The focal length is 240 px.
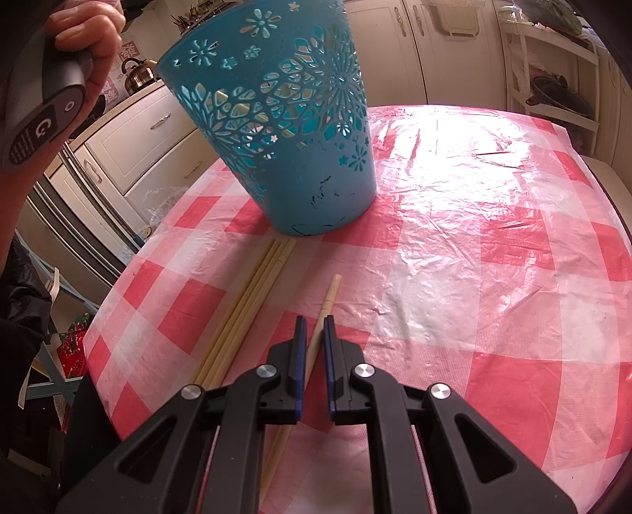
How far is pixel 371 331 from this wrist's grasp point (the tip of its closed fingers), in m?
0.029

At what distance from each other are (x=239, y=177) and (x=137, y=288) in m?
0.188

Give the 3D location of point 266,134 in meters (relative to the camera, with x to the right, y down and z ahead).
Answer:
(-0.027, -0.070, 0.114)

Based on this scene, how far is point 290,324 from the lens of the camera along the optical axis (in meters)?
0.141

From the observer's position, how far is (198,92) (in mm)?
92

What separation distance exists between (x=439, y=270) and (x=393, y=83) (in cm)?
105.5

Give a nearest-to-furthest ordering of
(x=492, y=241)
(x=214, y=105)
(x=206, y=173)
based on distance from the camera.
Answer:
1. (x=214, y=105)
2. (x=492, y=241)
3. (x=206, y=173)

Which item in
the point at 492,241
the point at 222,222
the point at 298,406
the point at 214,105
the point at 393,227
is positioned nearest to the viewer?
the point at 298,406

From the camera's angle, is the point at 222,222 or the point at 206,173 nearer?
the point at 222,222

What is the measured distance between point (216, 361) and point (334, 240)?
0.117m

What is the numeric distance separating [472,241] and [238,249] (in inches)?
7.12

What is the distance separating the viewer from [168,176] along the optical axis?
992 millimetres

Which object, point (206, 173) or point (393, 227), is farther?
point (206, 173)

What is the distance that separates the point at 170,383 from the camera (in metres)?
0.136

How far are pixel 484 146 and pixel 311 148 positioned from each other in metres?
0.193

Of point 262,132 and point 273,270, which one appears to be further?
point 273,270

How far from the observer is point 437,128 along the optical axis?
22.8 cm

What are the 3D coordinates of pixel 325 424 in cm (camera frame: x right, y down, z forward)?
(0.4, 7.6, 9.8)

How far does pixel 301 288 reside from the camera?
15.6 centimetres

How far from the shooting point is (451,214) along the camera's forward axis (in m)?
0.150

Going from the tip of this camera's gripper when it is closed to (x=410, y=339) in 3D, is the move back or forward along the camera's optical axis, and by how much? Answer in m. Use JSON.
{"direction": "back", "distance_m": 0.018}

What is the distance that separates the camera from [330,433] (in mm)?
94

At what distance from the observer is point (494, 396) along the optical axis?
0.076 metres

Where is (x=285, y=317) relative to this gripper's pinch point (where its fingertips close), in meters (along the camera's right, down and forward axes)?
(-0.020, -0.004, 0.016)

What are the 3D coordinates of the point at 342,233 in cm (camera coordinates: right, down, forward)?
(1.9, -2.3, 17.5)

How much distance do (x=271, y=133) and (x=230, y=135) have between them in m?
0.025

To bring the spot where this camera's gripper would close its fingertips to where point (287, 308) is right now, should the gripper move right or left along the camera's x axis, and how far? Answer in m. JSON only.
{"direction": "left", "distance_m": 0.019}
